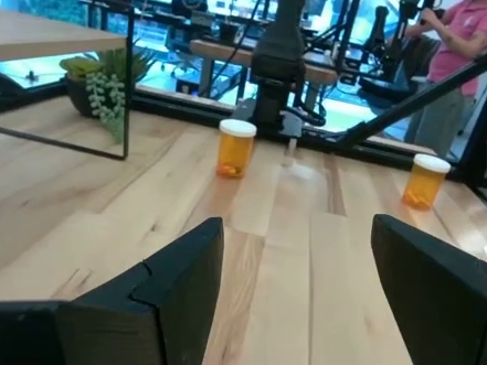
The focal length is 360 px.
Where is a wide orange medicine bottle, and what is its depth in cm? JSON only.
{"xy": [236, 129], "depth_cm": 43.3}
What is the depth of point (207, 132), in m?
0.595
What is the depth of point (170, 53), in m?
3.413
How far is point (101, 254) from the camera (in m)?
0.282
